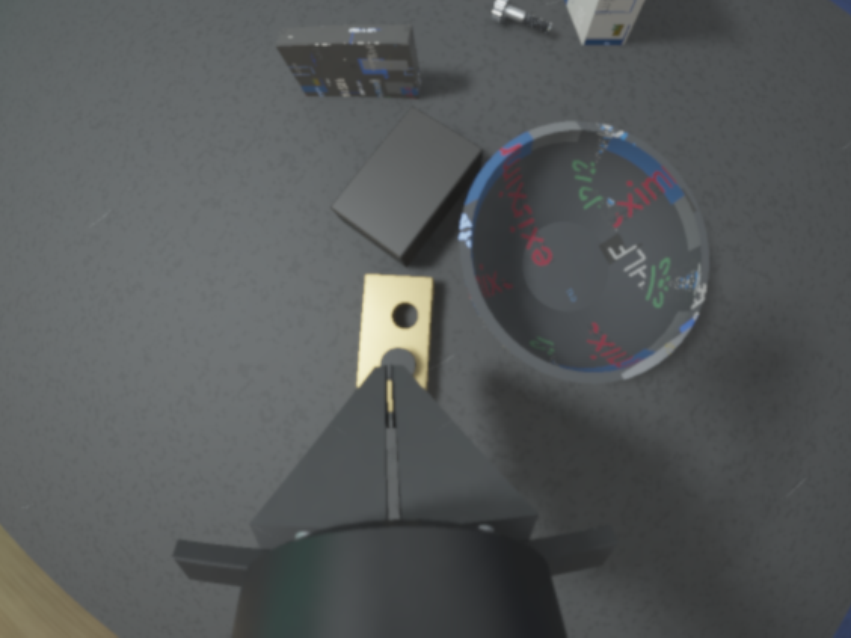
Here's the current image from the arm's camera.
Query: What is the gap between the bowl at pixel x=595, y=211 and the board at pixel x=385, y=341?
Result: 24 mm
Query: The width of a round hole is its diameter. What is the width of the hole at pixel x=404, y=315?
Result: 14 mm
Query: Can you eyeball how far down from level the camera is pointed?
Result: 85 deg
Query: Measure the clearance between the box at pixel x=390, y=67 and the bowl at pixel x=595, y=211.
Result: 69 mm
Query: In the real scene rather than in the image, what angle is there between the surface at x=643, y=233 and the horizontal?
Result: 52 deg
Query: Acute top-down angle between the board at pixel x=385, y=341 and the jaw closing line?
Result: 84 deg
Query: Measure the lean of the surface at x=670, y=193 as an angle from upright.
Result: 8 deg
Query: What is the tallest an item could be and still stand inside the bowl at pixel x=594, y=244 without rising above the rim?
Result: 50 mm
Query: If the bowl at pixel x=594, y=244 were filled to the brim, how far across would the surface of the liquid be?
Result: 104 mm
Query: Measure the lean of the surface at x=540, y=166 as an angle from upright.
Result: 26 deg
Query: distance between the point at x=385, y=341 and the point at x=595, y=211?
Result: 126 mm
